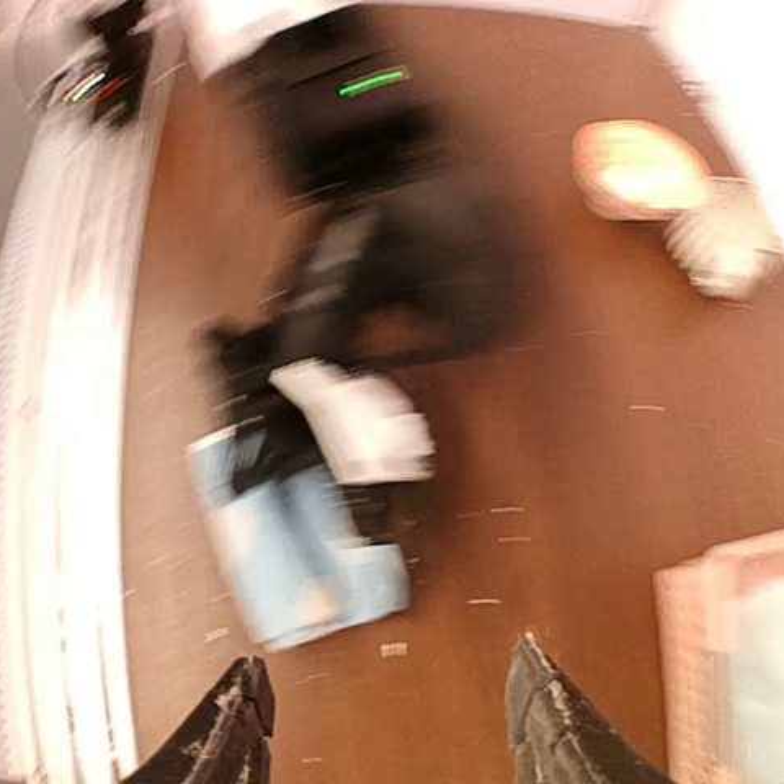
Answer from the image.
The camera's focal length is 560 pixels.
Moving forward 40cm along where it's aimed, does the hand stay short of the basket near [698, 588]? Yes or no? No
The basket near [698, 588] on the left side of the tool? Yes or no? No
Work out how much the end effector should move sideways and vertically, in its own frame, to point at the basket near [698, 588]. 20.4cm right and 15.5cm down
